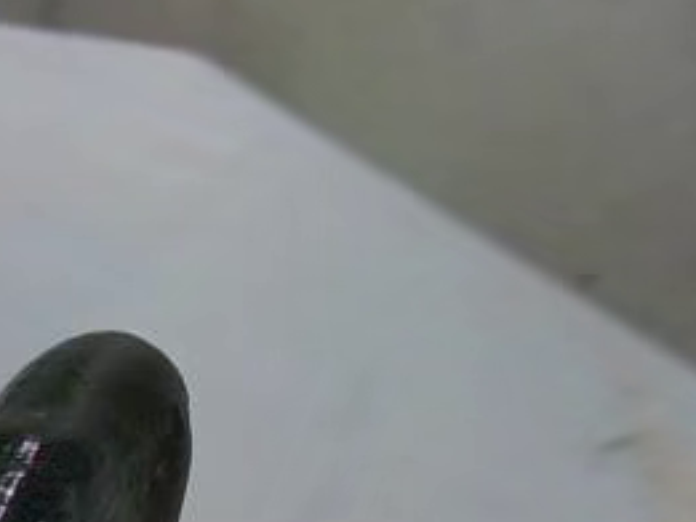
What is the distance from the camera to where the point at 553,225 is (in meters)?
0.860

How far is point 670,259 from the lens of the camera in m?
0.786

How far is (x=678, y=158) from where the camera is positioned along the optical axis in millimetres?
783

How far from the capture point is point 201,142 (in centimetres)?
68.2

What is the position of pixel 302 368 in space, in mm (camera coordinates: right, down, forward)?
(-16, 39, 400)

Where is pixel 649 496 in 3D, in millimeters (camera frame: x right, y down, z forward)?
(106, 83, 373)

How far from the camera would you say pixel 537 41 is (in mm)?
877

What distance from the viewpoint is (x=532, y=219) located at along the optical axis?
2.879ft

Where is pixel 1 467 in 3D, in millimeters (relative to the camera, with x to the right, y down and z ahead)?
(-23, 14, 72)

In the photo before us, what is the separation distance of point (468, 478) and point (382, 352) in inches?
3.55

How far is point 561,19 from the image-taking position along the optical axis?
85.9 centimetres

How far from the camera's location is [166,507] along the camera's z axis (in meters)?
0.098

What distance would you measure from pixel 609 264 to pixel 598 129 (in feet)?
0.345

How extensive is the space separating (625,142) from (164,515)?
0.760 metres

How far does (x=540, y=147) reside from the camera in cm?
87.2
